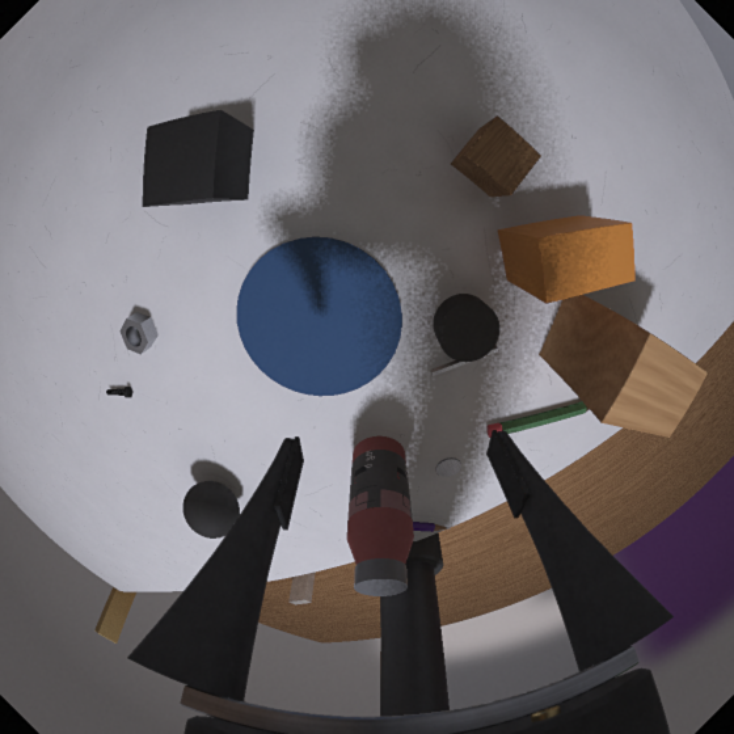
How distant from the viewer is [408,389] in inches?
8.19

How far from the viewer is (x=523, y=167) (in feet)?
0.37

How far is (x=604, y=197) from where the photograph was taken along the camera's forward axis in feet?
0.45

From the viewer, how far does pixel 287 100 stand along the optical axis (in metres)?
0.12

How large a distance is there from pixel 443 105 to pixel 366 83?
0.04 metres

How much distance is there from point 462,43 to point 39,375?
0.50m

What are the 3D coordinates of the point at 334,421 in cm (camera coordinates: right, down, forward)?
(-2.4, 4.0, 22.2)

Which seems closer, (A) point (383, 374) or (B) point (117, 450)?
(A) point (383, 374)

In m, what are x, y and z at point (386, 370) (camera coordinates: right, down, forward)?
(0.013, 0.002, 0.201)

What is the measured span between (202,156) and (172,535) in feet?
1.53

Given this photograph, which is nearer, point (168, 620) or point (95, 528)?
point (168, 620)

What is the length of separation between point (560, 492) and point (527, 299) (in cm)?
213.2

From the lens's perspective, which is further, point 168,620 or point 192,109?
point 192,109

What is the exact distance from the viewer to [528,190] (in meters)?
0.14

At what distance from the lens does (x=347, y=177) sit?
0.476 feet

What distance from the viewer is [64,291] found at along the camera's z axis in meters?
0.17

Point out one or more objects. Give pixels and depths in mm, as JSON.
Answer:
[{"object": "bottle", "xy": [379, 517], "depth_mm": 163}, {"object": "pencil", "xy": [538, 418], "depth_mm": 210}, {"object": "block", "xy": [568, 256], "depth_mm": 114}, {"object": "cap", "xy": [465, 328], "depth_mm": 167}, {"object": "coaster", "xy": [319, 316], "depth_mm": 180}]

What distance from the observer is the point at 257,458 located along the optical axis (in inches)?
9.59
